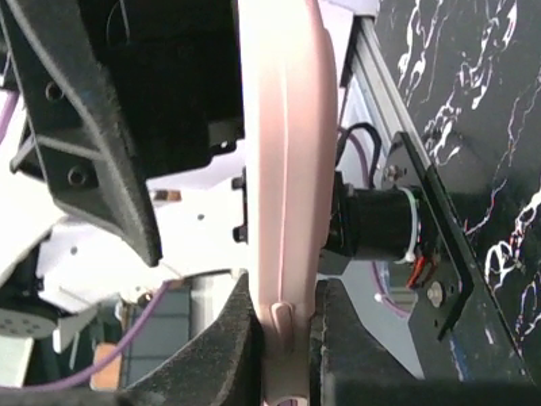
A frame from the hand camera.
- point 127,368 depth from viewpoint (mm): 2550
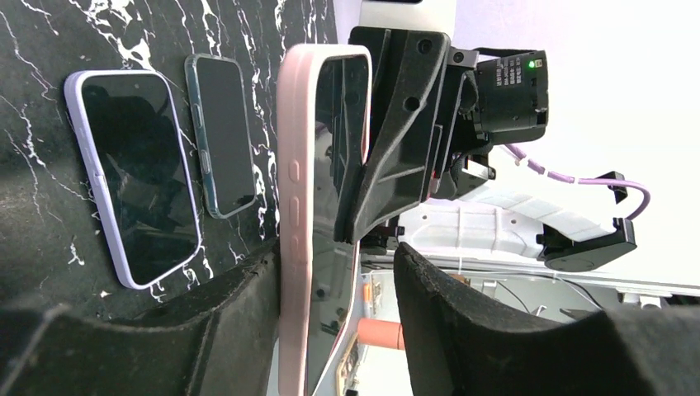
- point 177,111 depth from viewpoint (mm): 300
